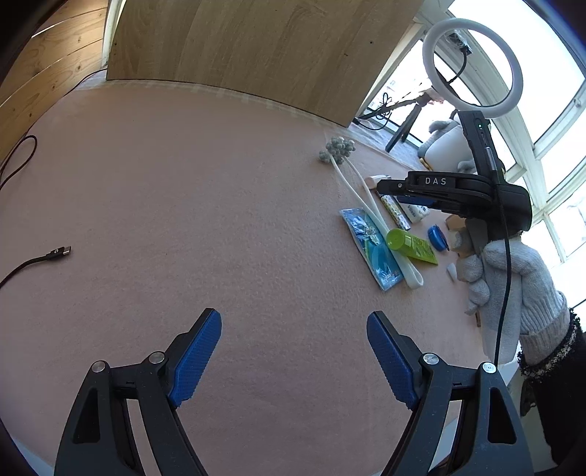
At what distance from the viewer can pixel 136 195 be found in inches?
6.94

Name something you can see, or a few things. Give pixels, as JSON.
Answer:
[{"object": "ring light", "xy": [471, 66]}, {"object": "USB cable", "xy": [48, 256]}]

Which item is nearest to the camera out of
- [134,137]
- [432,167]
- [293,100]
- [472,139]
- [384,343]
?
[384,343]

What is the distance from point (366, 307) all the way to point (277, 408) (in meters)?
0.136

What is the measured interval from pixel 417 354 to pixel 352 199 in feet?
0.851

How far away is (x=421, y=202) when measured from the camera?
247mm

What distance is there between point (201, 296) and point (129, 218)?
100 mm

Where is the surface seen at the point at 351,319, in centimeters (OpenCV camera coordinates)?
(5.6, 6.9, 21.0)

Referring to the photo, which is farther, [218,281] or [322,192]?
[322,192]

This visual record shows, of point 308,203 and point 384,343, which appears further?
point 308,203

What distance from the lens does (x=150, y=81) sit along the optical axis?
27.4 cm

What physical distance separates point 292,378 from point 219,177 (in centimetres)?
21.0

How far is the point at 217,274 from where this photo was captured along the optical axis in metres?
0.178

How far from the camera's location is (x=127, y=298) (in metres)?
0.136

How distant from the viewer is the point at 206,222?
0.197 metres

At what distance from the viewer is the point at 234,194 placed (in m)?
0.226

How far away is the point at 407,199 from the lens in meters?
0.263

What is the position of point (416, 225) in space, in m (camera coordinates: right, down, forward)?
(0.215, -0.044, 0.355)
